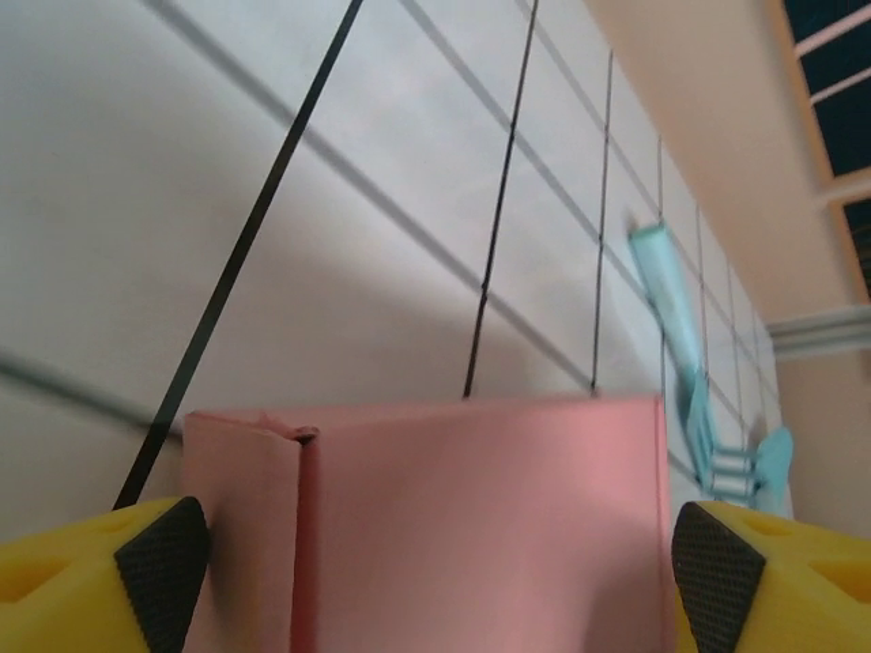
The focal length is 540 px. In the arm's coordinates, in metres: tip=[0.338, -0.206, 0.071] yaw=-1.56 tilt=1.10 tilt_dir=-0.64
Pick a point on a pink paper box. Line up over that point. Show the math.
Pink paper box: pixel (477, 527)
Spot straight below the gripper: (400, 524)
Gap right in the picture ≈ 0.023 m
Gap up in the picture ≈ 0.000 m
Picture right, in the arm's axes = (cos(yaw), sin(yaw)) = (cos(-1.56), sin(-1.56)) = (0.011, -1.000)
Picture up, in the arm's axes = (-sin(yaw), cos(yaw)) = (1.000, 0.011)
Move = gap right × picture right + gap up × picture up = 0.023 × (0.011, -1.000) + 0.000 × (1.000, 0.011) = (0.000, -0.023) m
New position = tip + move = (0.338, -0.206) + (0.000, -0.023) = (0.338, -0.229) m
Distance to move = √(0.000² + (-0.023)²) = 0.023 m
Lined up already (within 0.02 m)? 0.023 ≥ 0.02, so no
